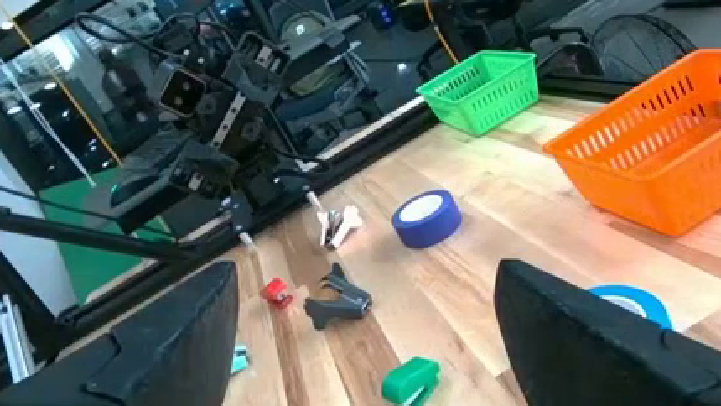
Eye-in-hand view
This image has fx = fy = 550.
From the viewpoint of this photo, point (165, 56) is 22.4 inches away.
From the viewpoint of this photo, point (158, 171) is 45.7 inches away.
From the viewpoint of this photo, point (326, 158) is 32.6 inches away.
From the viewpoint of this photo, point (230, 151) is 23.4 inches away.
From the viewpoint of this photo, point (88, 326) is 29.0 inches away.
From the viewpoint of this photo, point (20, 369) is 25.4 inches away.
